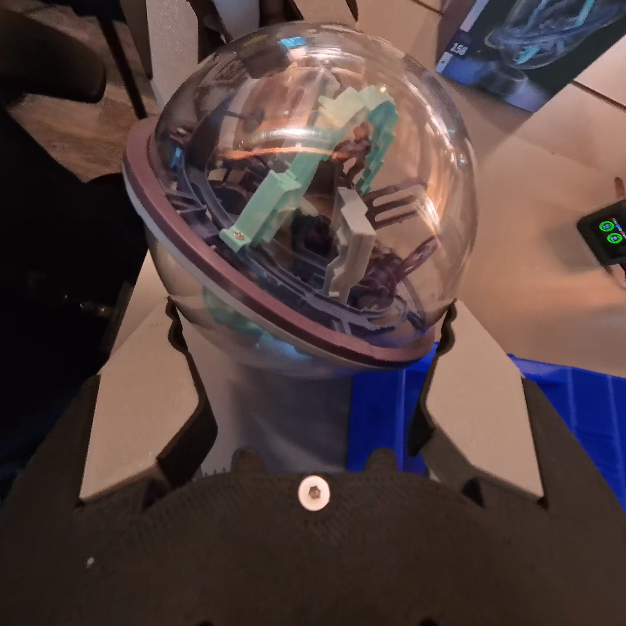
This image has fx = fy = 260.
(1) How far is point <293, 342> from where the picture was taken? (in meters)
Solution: ~0.081 meters
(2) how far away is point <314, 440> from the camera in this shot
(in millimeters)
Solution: ~226 millimeters
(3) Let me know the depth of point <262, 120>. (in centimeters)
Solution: ~8.6 centimeters
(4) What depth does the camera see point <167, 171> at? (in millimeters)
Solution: ~84 millimeters
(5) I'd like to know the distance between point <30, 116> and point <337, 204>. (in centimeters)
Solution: ~147.6 centimeters
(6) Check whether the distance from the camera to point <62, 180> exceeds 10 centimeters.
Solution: Yes
